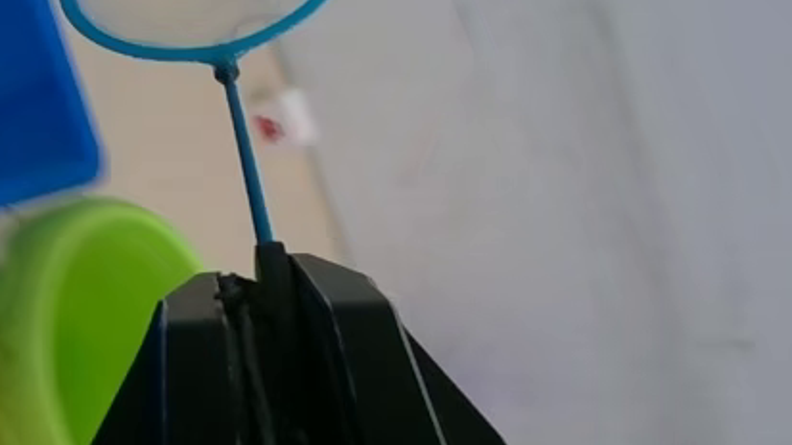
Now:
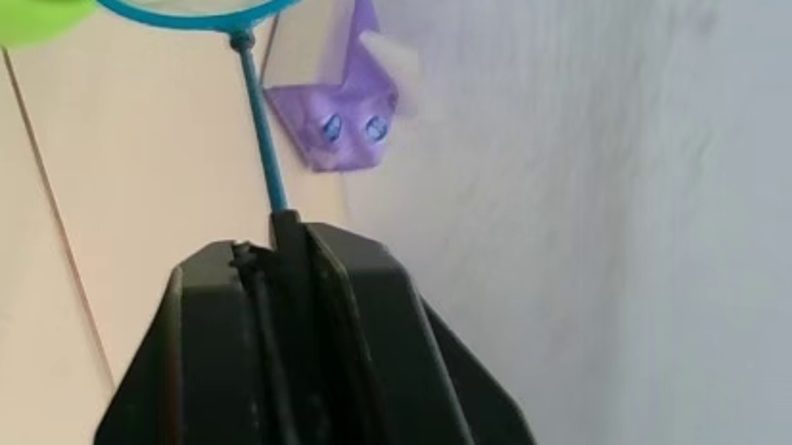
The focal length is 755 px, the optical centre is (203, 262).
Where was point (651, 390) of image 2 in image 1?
out of view
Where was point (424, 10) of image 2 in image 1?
[500, 326]
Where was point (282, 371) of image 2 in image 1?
on the gripper
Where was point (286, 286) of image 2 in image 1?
on the gripper
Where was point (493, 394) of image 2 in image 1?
on the gripper
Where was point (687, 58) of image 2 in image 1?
[785, 349]
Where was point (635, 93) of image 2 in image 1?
[740, 387]
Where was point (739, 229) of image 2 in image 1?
out of view
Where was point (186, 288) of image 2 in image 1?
on the gripper
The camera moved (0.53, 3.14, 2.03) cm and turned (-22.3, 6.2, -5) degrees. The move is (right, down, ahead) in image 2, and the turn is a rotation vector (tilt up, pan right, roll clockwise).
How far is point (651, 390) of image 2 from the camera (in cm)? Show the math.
Match in image 1: out of view, so can't triangulate
Estimated depth ≈ 68.8 cm
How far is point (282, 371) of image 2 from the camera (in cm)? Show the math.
Match in image 1: it moves with the camera, so can't triangulate
Estimated depth ≈ 7.0 cm
